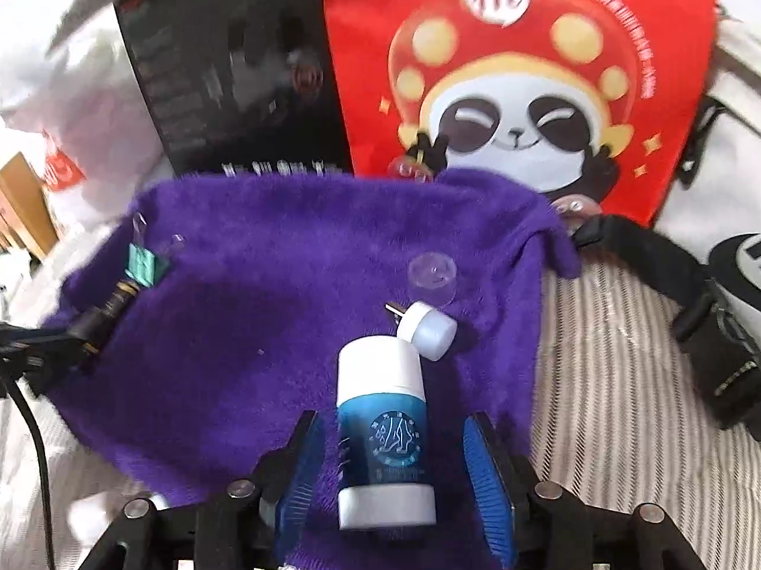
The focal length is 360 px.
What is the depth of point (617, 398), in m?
0.161
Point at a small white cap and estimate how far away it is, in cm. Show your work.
Location: (379, 362)
Edges: (338, 372), (419, 367)
Size in the image = √((419 − 338)² + (372 − 367)²) = 81 px
Real size ≈ 3.4 cm
Depth = focal length × real size / size in the image = 360 × 3.4 / 81 = 15.1 cm
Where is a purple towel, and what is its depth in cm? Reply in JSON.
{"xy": [288, 267], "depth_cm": 22.5}
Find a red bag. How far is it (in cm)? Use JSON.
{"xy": [555, 55], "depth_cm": 14.0}
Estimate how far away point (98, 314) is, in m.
0.207
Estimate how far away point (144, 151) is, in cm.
27.7
